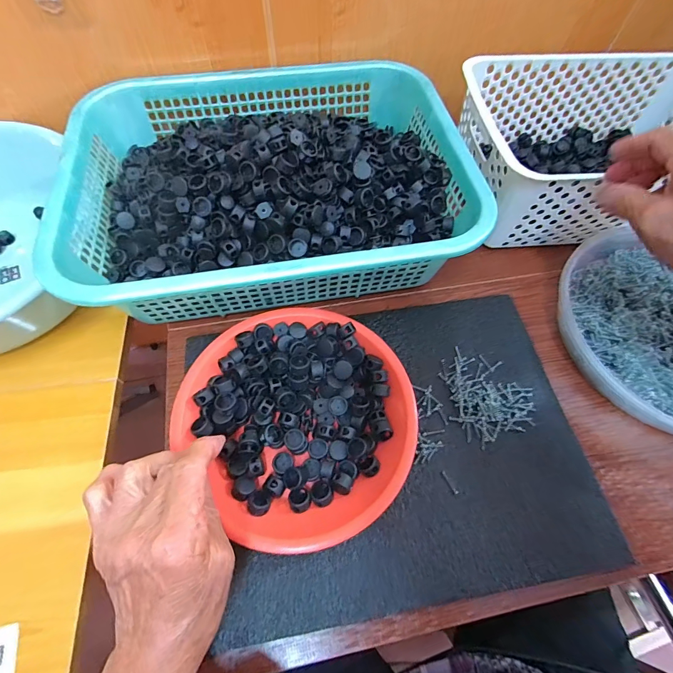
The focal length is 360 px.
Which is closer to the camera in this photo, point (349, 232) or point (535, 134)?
point (349, 232)

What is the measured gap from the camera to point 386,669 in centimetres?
39.8

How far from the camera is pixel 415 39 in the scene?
1.427 feet

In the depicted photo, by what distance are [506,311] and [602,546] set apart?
0.212 meters

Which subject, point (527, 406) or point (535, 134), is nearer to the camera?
point (527, 406)

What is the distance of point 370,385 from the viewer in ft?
1.030

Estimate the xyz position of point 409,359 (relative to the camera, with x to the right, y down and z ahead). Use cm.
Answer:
(7.2, 2.2, 35.2)

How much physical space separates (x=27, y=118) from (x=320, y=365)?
19.24 inches

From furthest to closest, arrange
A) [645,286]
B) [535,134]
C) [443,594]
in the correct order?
[535,134] > [645,286] > [443,594]

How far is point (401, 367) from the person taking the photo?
316 mm

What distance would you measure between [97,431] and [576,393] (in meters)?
0.470

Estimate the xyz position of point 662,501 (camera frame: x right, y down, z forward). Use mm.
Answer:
(275, 140, 304)

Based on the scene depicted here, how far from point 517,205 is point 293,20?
0.317 meters

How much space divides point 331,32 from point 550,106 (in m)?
0.287

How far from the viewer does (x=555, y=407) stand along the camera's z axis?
0.327 m

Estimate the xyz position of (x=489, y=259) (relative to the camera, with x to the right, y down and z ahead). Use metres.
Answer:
(0.181, -0.091, 0.426)

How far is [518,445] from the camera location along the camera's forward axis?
1.018ft

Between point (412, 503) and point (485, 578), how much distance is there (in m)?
0.070

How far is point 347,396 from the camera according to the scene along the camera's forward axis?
30.9cm

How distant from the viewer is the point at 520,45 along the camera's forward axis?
45.5 cm

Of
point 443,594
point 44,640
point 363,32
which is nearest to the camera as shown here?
point 443,594

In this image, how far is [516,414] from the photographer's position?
320 millimetres

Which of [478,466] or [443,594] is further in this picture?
[478,466]
